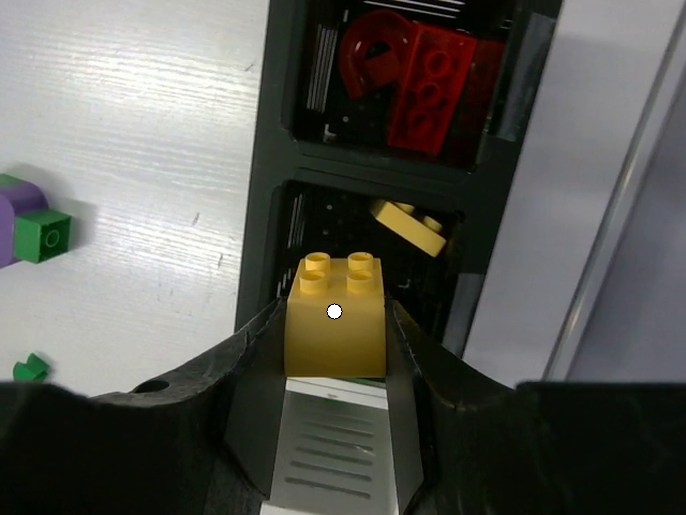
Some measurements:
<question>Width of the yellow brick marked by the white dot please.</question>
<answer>approximately 3.1 centimeters</answer>
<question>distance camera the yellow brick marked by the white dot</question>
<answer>approximately 13.1 centimeters</answer>
